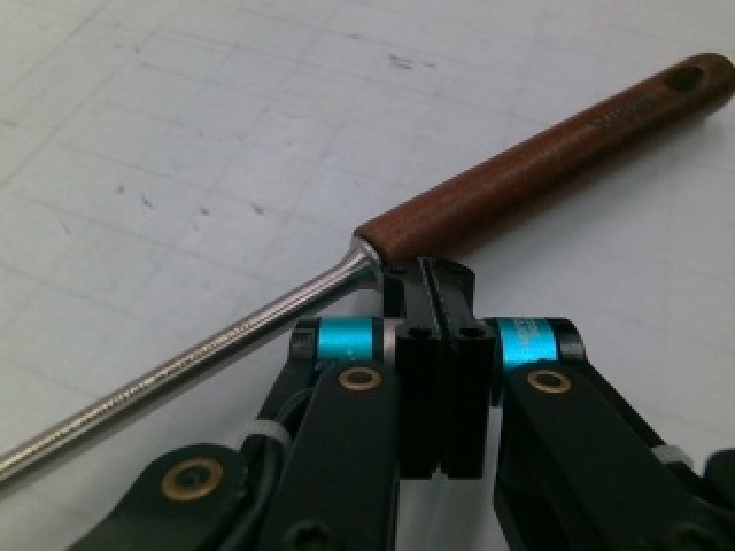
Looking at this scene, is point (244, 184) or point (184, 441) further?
point (244, 184)

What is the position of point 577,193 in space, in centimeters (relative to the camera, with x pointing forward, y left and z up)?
(13.7, -5.8, 2.3)

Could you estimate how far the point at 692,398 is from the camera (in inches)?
4.24

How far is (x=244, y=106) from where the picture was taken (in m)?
0.154

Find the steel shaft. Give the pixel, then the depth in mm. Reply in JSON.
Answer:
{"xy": [150, 375], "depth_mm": 107}

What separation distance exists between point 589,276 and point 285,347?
3.04 inches

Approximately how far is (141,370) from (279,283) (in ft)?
0.119

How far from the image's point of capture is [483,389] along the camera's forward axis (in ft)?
0.249

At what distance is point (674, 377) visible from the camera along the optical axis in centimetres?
11.0

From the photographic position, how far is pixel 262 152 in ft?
0.475

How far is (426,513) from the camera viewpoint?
0.316 feet

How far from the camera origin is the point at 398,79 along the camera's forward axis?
16.2 cm

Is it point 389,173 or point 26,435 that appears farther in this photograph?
point 389,173

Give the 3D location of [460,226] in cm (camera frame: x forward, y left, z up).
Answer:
(10.2, -1.9, 1.0)

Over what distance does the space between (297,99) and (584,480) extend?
0.137 meters

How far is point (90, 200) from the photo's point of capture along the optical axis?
0.135 metres

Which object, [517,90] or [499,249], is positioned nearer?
[499,249]

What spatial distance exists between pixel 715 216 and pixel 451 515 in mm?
107
